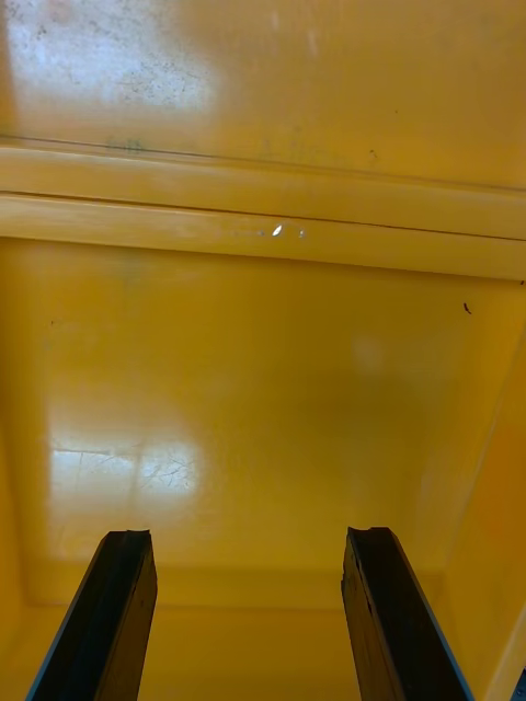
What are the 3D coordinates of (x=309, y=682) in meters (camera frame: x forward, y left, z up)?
(0.290, -0.039, -0.234)

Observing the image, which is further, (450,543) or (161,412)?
(450,543)

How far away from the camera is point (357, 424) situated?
10.44 inches

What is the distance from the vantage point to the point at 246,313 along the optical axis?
9.31 inches

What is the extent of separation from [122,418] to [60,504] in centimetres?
7.9

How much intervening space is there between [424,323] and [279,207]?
0.13 meters

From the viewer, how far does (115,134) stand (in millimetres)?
202

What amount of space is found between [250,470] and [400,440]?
9.7 cm

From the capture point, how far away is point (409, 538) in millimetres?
301

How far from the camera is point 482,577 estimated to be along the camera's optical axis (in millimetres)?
273

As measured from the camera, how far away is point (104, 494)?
0.905ft

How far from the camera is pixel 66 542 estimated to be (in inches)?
11.38

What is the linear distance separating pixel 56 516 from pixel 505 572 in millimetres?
282

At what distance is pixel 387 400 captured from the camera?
0.26 metres

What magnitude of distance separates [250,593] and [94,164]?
0.30 m

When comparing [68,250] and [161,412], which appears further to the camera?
[161,412]

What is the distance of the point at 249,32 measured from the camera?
19.0 centimetres

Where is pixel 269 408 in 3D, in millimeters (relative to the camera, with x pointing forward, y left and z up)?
(258, -10, -41)

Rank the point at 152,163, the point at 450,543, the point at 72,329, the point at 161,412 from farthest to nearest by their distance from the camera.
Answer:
the point at 450,543 > the point at 161,412 > the point at 72,329 > the point at 152,163

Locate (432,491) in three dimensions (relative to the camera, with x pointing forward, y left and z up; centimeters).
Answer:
(28.7, -12.0, -10.1)

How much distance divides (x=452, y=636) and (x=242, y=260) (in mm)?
302

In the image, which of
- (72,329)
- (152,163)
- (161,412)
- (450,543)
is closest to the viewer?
(152,163)
